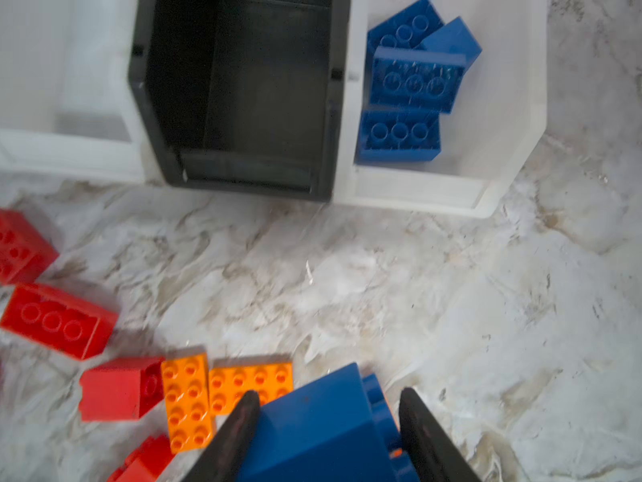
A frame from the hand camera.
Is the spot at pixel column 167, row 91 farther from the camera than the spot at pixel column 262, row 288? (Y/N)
N
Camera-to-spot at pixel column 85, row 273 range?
222 millimeters
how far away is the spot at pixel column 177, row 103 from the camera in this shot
190 millimeters
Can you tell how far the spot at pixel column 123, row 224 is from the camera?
227 millimeters
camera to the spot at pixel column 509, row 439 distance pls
210 millimeters
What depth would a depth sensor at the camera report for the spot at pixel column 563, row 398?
215 millimeters
